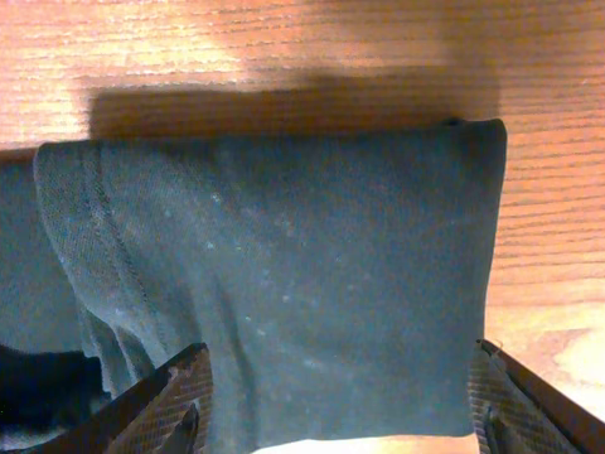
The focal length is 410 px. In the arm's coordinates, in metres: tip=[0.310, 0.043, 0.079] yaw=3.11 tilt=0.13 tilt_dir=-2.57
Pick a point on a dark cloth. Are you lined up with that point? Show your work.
Dark cloth: pixel (289, 250)
Where the gripper would land: (320, 263)
Offset right in the picture ≈ -0.011 m
Offset up in the picture ≈ 0.006 m
Picture right, in the arm's axes = (cos(yaw), sin(yaw)) = (cos(3.11), sin(3.11)) = (-1.000, 0.032)
Picture up, in the arm's axes = (-sin(yaw), cos(yaw)) = (-0.032, -1.000)
Move = offset right × picture right + offset up × picture up = -0.011 × (-1.000, 0.032) + 0.006 × (-0.032, -1.000) = (0.011, -0.006) m
Goal = tip + move = (0.310, 0.043) + (0.011, -0.006) = (0.321, 0.037) m
Length of the move = √(0.011² + (-0.006)²) = 0.013 m
Lined up (within 0.02 m)? 0.013 < 0.02, so yes
